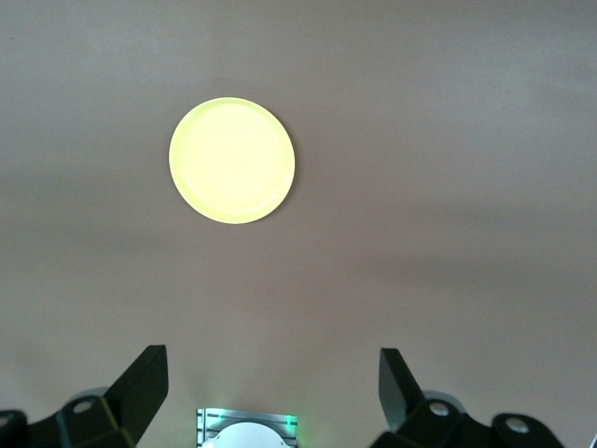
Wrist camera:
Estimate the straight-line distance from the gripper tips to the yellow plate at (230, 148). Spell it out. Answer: Four hundred twenty-six millimetres
